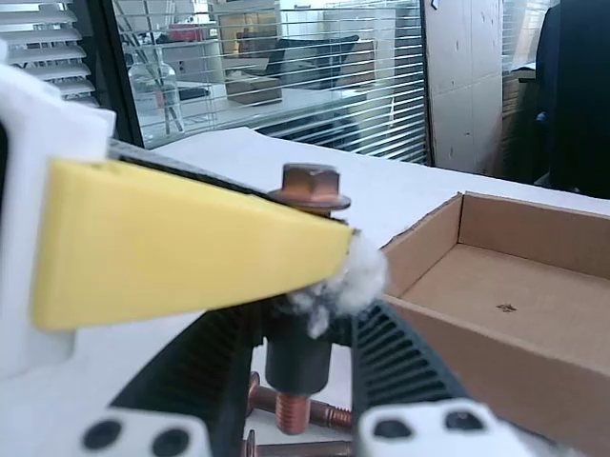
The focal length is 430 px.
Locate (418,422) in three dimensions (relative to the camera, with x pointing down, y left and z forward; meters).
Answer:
(0.033, -0.018, 0.074)

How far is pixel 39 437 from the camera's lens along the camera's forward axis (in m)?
0.193

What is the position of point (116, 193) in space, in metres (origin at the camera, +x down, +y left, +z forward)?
(-0.005, 0.029, 0.063)

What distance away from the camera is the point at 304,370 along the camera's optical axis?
0.120 metres

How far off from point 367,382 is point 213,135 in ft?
2.264

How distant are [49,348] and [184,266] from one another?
23 millimetres

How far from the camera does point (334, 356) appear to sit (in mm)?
235

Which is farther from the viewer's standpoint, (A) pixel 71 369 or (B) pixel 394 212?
(B) pixel 394 212

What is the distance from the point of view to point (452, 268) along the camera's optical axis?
0.303m

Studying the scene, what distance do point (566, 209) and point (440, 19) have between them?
37.22 inches

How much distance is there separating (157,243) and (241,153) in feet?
1.839

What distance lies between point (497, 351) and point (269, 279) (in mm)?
129

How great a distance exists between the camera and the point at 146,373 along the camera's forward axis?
0.286 feet

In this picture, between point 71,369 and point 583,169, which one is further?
point 583,169

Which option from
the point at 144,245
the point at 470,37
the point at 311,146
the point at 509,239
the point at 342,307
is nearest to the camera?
the point at 144,245

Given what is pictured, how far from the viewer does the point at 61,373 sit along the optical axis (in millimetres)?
230

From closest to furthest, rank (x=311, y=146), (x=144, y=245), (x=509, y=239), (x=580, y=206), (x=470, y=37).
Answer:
(x=144, y=245), (x=509, y=239), (x=580, y=206), (x=311, y=146), (x=470, y=37)

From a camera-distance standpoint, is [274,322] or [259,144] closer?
[274,322]

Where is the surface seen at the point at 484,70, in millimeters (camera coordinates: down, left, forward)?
(-470, -498, 1284)

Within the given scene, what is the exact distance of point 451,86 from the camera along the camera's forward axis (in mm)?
1161

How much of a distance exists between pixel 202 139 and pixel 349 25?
0.617 meters

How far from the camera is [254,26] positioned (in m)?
0.975

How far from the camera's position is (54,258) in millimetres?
60
